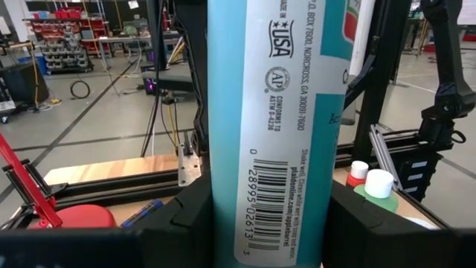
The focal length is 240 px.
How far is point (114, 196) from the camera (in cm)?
48.7
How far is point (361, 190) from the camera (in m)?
0.293
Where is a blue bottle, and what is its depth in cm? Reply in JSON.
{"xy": [281, 40], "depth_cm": 6.0}
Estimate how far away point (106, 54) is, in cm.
566.4
